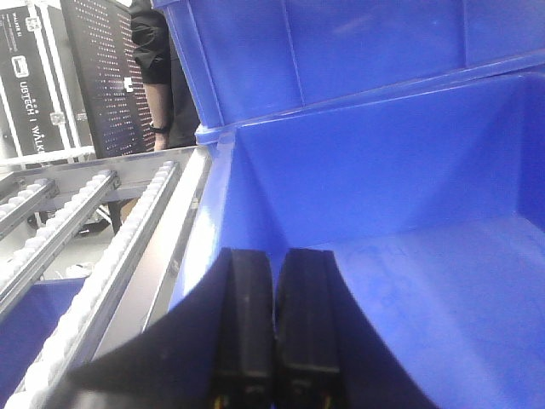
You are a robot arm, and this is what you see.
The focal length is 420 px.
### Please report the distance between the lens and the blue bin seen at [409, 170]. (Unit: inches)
18.4

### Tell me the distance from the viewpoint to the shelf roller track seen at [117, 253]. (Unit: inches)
25.1

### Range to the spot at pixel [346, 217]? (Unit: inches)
19.2

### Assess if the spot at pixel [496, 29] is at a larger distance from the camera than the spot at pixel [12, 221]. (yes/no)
no

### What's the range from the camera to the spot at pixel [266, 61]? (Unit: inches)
19.2

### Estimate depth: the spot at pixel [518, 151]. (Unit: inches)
19.3

